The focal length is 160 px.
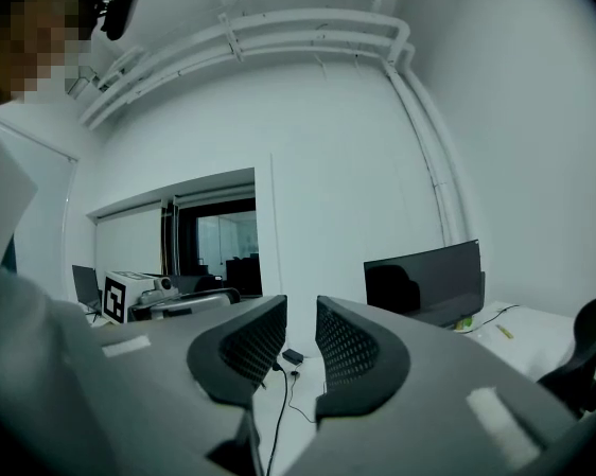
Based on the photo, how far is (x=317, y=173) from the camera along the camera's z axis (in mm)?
844

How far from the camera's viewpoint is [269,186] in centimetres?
84.0

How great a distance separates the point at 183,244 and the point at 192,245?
3.08 inches

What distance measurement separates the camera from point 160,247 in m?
1.04

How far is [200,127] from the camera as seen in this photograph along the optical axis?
91.9 centimetres

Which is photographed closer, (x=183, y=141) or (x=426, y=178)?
(x=426, y=178)

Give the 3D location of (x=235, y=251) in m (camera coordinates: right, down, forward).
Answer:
(-0.421, 0.098, 1.056)

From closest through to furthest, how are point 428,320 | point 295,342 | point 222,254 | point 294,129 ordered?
point 428,320
point 295,342
point 294,129
point 222,254

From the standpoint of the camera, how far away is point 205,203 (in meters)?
1.07

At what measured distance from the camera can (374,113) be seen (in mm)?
847

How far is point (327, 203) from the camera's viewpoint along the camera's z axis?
832 millimetres

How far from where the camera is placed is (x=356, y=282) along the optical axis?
80.2 centimetres

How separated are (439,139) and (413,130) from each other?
0.20m

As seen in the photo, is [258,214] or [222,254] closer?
[258,214]

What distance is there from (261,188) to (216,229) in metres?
0.50

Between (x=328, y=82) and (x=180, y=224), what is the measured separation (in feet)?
5.19

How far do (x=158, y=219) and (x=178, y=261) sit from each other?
0.38 m

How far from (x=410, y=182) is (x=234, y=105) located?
1330mm

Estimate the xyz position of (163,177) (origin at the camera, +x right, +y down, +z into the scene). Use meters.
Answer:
(-0.971, -0.414, 0.910)

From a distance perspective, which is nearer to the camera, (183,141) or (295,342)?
(295,342)

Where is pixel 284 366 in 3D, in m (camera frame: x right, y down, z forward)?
(-0.060, 0.574, 0.621)

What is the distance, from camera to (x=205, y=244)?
3.550 ft

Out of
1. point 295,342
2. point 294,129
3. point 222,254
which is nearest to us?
point 295,342
